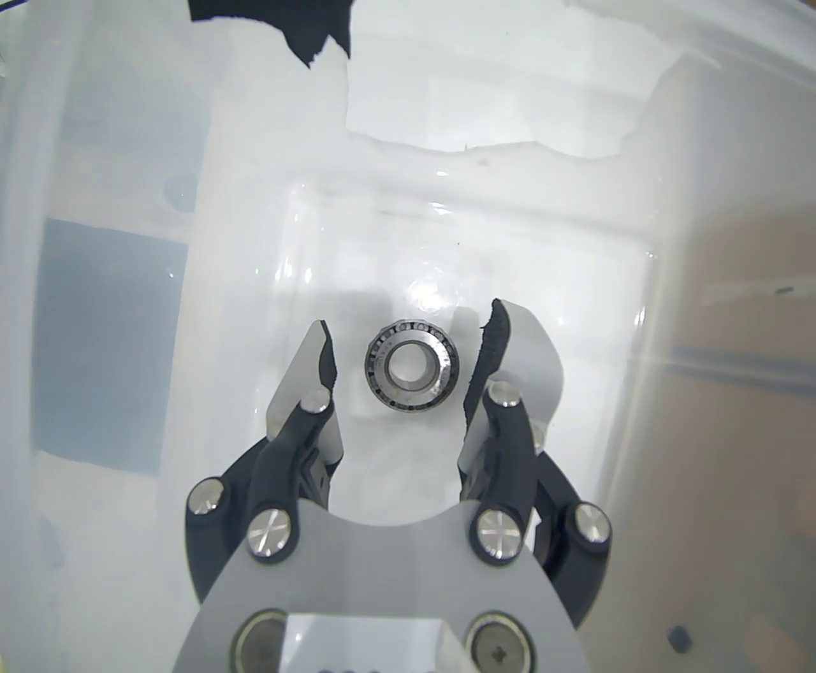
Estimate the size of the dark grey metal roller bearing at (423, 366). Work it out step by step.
Real size: about 3.9 cm
Edge pixels: (365, 366), (458, 366)
Apparent size = 458 - 365 = 93 px
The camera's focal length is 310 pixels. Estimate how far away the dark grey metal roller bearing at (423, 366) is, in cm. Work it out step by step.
Distance from the camera = focal length * real size / apparent size = 310 * 3.9 / 93 = 13.0 cm
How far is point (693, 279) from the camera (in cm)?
12.1
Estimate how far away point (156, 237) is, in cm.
13.4
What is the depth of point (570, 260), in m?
0.135
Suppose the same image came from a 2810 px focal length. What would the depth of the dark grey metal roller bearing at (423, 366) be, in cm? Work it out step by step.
Distance from the camera = focal length * real size / apparent size = 2810 * 3.9 / 93 = 117.8 cm
